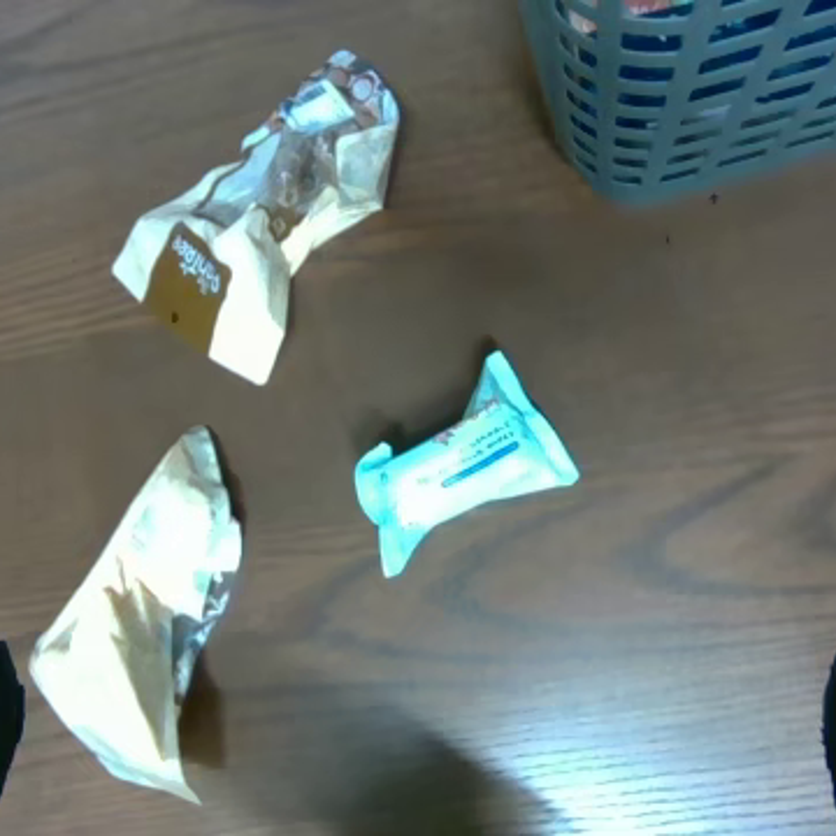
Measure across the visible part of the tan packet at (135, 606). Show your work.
True size ≈ 17.9 cm
Endpoints: (107, 767), (162, 459)
Apparent size = √((162 - 107)² + (767 - 459)²) = 313 px
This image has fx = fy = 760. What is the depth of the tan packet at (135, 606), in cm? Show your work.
Depth = focal length × true size / apparent size = 760 × 17.9 / 313 = 43.5 cm
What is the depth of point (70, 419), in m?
0.521
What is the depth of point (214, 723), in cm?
46.2
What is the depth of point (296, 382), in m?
0.492
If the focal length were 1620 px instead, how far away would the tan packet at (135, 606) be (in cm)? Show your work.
Depth = focal length × true size / apparent size = 1620 × 17.9 / 313 = 92.6 cm
